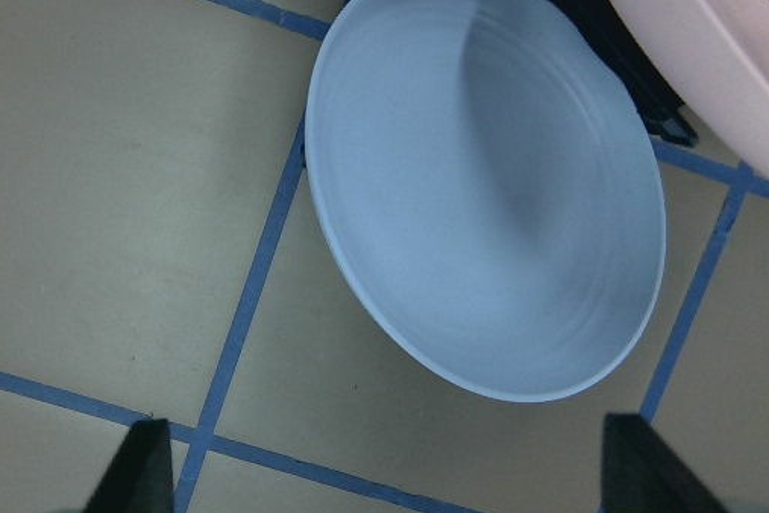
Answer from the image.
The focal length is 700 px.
remaining stroke from the gripper tips to the blue plate at x=490, y=178: 8 inches.
side shift to align with the blue plate at x=490, y=178: 3 inches right.
Image up/down needed from the gripper axis for the blue plate at x=490, y=178: Up.
